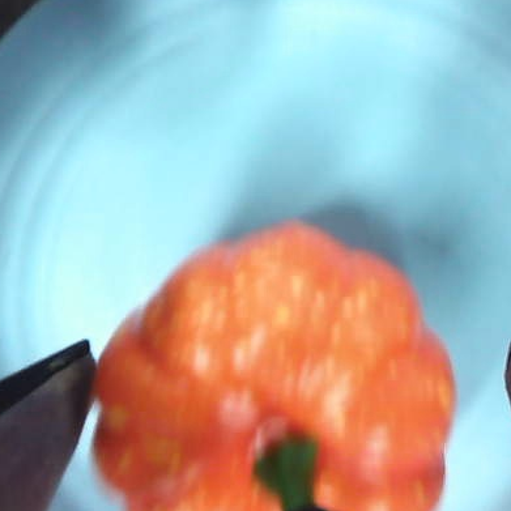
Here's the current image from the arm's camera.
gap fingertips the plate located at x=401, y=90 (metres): 0.082
